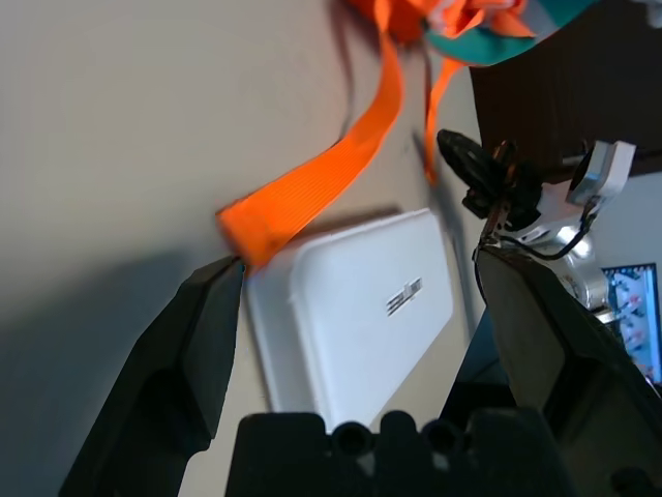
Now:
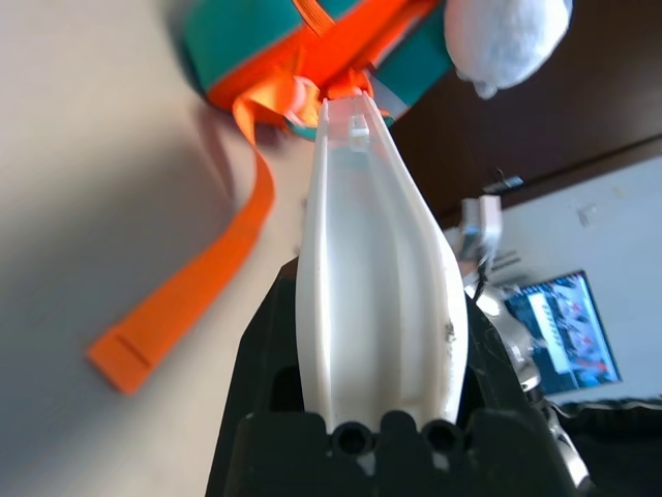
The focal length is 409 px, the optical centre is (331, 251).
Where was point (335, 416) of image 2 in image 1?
moved
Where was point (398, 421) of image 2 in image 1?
on the gripper
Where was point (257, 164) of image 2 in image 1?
[377, 74]
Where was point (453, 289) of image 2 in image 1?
moved
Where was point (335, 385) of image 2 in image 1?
moved
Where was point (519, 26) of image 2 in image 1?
out of view
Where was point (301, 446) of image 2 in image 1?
on the gripper
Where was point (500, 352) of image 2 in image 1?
on the gripper
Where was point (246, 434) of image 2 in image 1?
on the gripper
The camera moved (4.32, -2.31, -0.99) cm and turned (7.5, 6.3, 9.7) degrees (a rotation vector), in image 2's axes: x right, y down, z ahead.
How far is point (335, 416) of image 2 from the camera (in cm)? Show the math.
Match in image 1: it moved, so can't triangulate
Depth ≈ 7.1 cm
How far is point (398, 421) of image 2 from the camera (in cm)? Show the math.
Match in image 1: it moves with the camera, so can't triangulate
Depth ≈ 6.2 cm
